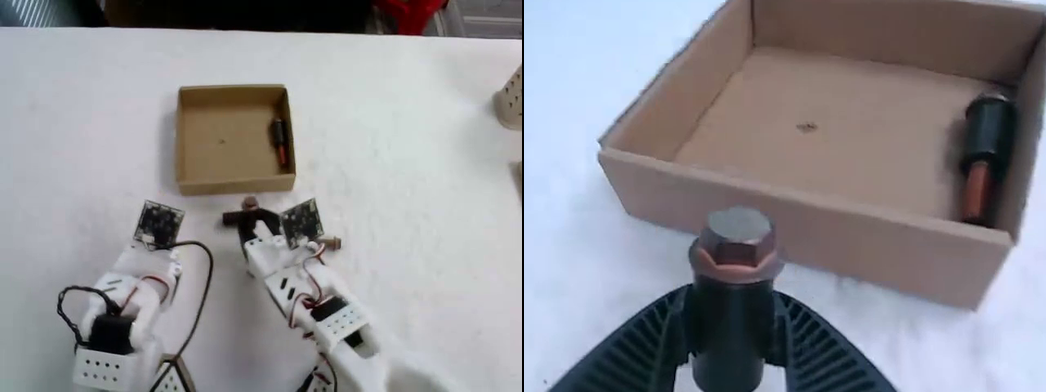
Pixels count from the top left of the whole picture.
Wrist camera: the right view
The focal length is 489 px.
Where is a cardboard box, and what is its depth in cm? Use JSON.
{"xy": [831, 240], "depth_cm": 17.9}
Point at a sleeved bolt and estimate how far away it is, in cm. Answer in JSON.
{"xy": [727, 343], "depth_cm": 11.5}
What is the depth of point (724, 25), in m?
0.260
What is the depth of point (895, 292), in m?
0.188
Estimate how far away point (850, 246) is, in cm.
17.7
